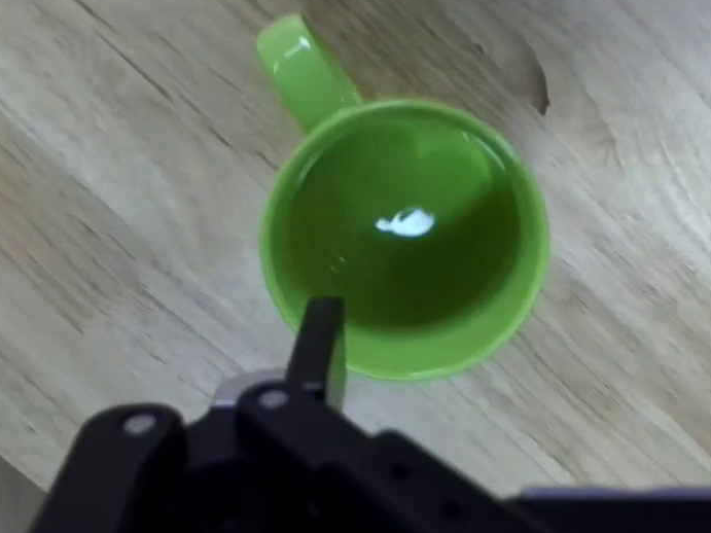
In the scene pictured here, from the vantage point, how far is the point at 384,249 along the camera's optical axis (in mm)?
271

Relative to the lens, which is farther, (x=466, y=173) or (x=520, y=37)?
(x=520, y=37)

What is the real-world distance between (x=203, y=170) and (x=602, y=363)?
0.19 m

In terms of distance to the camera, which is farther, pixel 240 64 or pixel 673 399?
pixel 673 399

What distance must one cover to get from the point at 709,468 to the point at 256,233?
23.0cm

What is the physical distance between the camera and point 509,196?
0.798 ft

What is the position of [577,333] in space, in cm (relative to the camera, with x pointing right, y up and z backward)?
(9.7, -2.9, -32.4)

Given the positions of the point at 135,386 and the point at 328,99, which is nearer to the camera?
the point at 328,99

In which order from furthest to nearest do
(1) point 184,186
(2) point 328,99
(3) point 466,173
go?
(1) point 184,186 > (3) point 466,173 > (2) point 328,99

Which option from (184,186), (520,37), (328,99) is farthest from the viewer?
(184,186)

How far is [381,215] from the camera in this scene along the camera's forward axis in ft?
0.87

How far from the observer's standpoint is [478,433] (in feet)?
1.11

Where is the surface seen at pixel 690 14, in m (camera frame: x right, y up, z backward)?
(0.133, 0.100, -0.287)

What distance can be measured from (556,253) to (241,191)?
0.442ft

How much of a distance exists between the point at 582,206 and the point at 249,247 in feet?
0.46

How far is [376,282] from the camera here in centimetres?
27.3

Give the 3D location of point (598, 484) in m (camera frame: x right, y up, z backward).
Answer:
(0.111, -0.100, -0.343)

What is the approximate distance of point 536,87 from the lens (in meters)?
0.30

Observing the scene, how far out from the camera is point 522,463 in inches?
13.45

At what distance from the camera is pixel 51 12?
0.992 feet

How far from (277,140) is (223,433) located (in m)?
0.21

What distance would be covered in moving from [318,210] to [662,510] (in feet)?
0.56

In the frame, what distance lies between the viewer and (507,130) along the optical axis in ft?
0.99
